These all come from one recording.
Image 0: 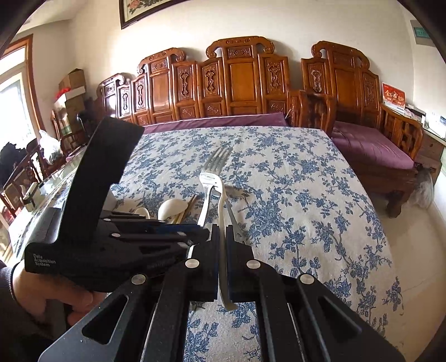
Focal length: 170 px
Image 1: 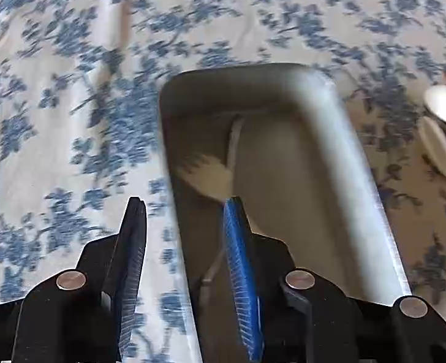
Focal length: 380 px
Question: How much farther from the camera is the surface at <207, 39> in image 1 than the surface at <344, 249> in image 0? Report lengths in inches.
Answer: 4.7 inches

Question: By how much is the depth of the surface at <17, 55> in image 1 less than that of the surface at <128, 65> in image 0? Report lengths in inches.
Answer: 35.9 inches

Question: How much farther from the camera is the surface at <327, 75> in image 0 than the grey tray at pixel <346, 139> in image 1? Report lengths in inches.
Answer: 24.8 inches

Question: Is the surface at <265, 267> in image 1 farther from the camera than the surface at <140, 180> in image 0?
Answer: No

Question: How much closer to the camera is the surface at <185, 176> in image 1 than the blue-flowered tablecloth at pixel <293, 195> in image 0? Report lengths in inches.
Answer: 1.8 inches

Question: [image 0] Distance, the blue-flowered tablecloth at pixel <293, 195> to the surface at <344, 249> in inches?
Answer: Around 5.5 inches

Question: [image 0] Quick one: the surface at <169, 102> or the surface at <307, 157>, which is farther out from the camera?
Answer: The surface at <169, 102>

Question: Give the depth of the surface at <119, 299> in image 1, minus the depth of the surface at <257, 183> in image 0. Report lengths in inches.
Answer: -10.4 inches

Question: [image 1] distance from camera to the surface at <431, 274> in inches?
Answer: Around 10.0 inches

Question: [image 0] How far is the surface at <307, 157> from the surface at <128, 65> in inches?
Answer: Around 70.8 inches

